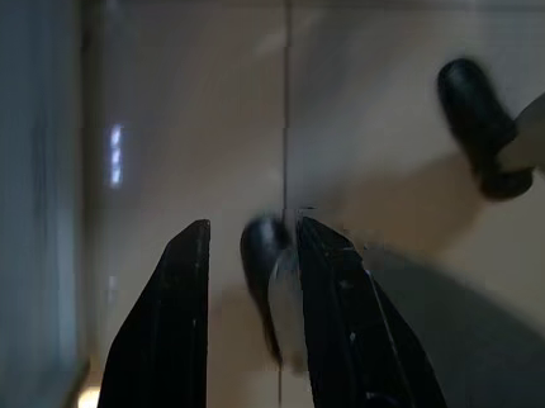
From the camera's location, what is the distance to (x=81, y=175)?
580mm

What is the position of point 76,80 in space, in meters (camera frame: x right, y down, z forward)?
(-0.219, -0.139, 0.552)

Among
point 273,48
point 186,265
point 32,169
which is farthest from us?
point 273,48

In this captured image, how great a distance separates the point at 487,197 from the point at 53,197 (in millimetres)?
543

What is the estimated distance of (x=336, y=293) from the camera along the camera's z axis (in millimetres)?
84

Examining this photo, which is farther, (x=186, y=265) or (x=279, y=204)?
(x=279, y=204)

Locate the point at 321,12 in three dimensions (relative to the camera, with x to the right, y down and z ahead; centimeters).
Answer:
(6.1, -24.2, 64.3)

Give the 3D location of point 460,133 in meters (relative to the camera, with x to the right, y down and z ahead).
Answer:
(0.241, -0.091, 0.680)

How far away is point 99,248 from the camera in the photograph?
1.886 ft

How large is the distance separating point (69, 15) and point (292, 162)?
1.020 ft

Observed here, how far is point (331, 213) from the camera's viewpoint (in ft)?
2.18

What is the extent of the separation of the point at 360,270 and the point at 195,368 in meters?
0.03

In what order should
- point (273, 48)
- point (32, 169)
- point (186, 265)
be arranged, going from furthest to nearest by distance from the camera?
point (273, 48) → point (32, 169) → point (186, 265)

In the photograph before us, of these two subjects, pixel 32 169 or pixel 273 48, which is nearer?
pixel 32 169

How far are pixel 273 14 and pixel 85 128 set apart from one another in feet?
0.88

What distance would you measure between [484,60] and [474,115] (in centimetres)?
7.8

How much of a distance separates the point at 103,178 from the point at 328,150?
11.01 inches

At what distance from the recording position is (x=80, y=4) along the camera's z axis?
1.852ft

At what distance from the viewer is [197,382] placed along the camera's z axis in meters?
0.07

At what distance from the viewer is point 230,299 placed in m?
0.64

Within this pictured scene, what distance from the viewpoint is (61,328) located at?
543mm

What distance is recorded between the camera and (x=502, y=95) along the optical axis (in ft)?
2.26
